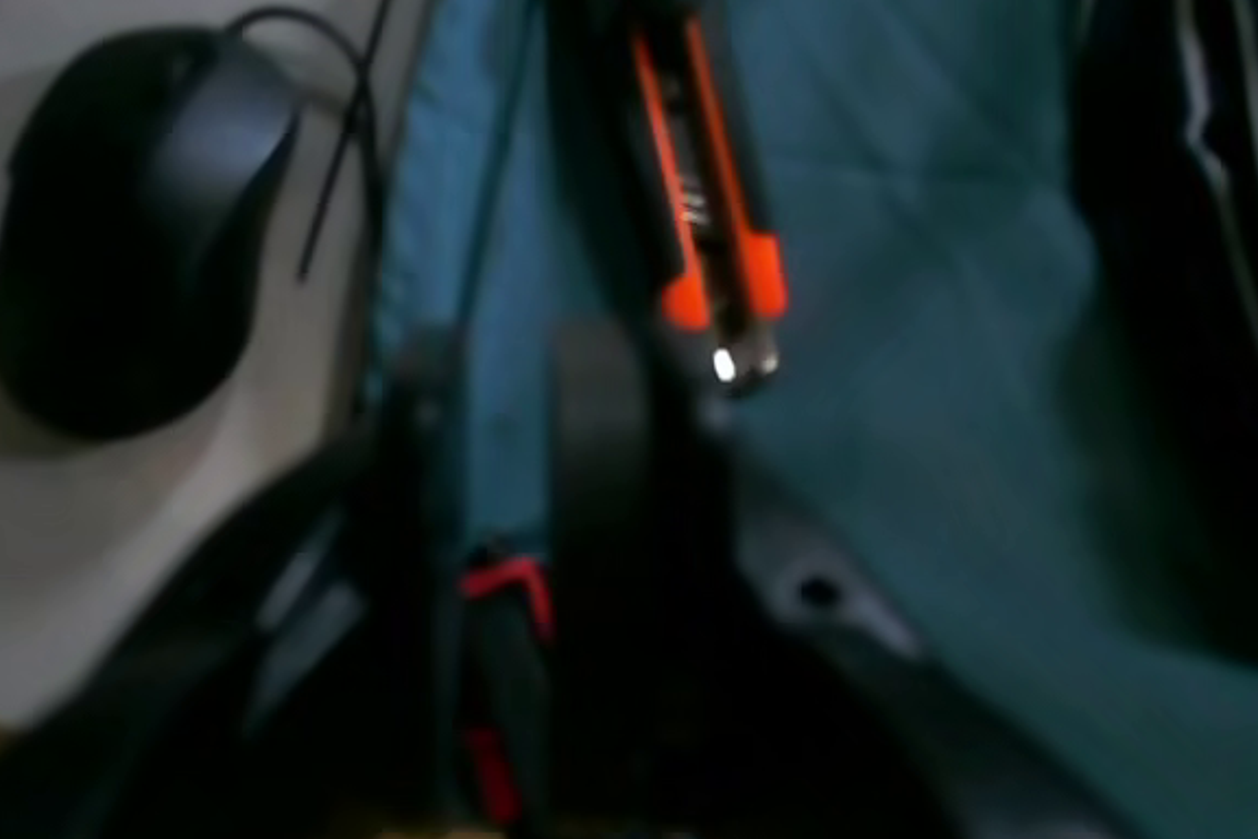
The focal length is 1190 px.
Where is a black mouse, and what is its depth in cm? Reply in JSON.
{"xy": [147, 164], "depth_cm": 27.3}
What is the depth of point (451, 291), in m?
0.290
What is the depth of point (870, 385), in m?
0.294
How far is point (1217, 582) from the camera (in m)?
0.284
